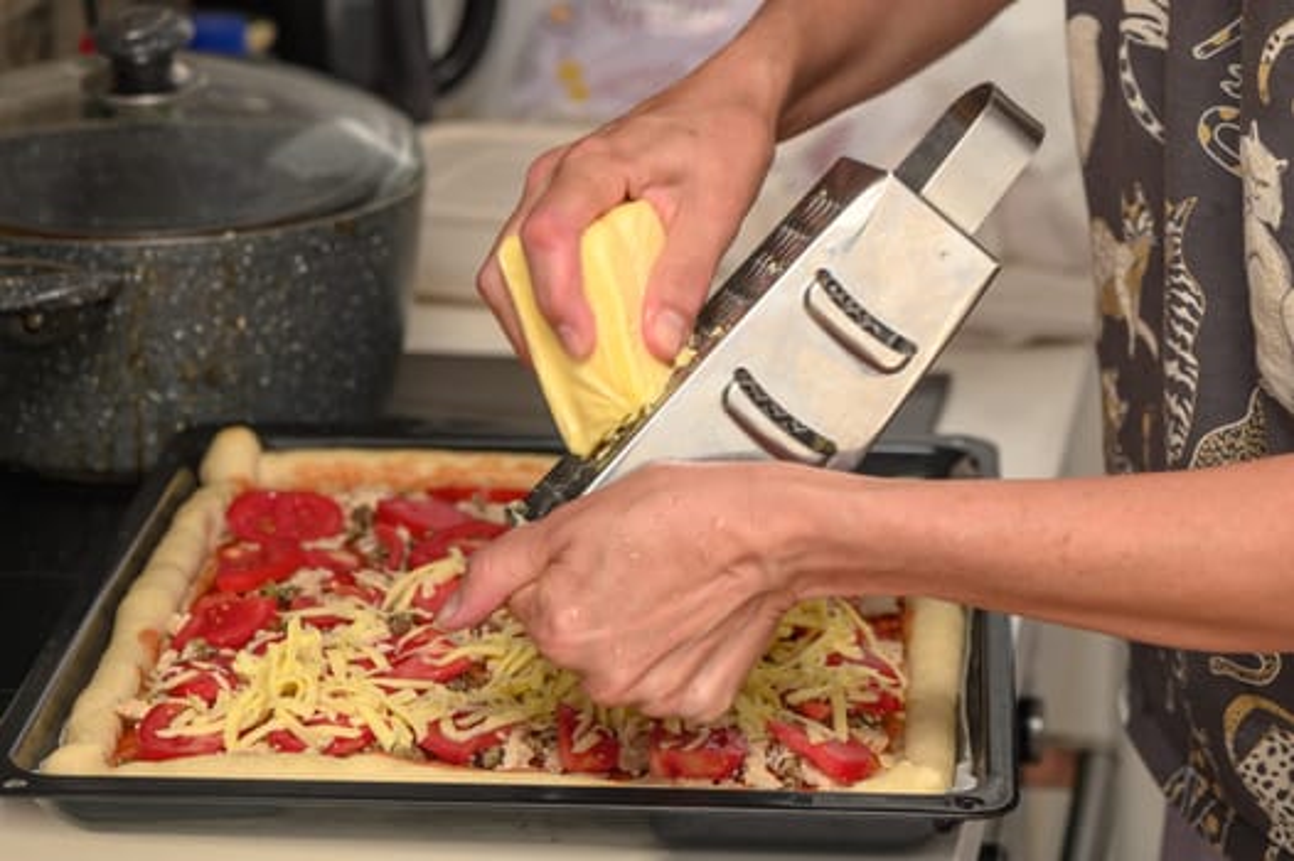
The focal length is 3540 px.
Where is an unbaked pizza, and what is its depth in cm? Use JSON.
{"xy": [480, 702], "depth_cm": 143.2}
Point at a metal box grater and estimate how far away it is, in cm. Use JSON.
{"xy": [830, 311], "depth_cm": 132.5}
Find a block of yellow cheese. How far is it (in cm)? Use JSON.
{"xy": [616, 325], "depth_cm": 135.2}
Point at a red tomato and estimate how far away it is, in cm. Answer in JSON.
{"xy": [284, 515], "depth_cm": 159.8}
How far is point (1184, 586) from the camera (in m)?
1.216
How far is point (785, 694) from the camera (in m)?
1.440
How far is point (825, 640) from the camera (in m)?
1.478
